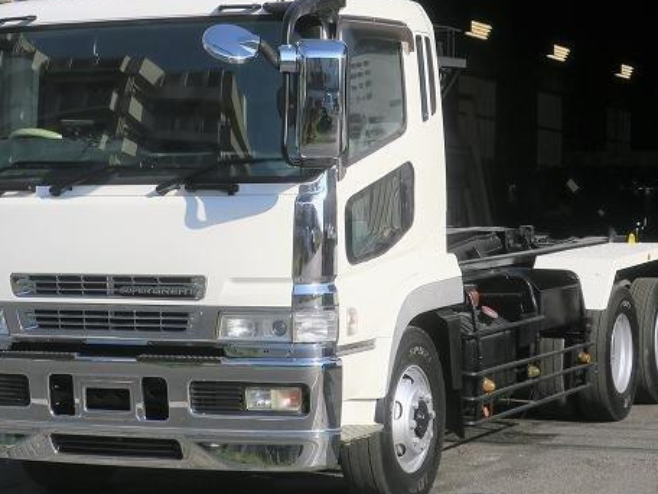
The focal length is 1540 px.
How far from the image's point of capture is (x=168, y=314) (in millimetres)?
7753

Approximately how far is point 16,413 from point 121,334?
76 cm

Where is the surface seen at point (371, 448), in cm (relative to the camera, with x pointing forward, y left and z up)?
(828, -23, -108)

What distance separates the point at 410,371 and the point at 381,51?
1.77 metres

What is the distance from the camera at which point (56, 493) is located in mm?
9384

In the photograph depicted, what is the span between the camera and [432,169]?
29.3 feet

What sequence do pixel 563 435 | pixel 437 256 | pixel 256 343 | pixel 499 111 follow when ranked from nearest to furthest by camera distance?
pixel 256 343
pixel 437 256
pixel 563 435
pixel 499 111

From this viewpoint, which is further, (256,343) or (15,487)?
(15,487)

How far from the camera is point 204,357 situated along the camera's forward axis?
7.67m

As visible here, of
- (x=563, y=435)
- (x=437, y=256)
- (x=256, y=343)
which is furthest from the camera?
(x=563, y=435)

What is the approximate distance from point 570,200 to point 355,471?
17.9m

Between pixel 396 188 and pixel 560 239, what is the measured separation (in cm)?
531

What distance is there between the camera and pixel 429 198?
29.2 ft

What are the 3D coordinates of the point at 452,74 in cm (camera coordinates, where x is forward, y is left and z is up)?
(995, -79, 111)

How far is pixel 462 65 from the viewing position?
990 centimetres

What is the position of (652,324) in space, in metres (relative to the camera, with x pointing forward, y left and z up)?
(12.59, -2.63, -0.63)

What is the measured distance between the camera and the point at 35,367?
7.96 meters

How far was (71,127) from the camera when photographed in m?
8.12

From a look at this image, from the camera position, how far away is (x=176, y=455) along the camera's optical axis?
25.7 feet

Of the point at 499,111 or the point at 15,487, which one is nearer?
the point at 15,487

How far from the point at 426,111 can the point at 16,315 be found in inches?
102

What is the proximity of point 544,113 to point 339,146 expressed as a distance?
82.3ft

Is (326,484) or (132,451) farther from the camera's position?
(326,484)
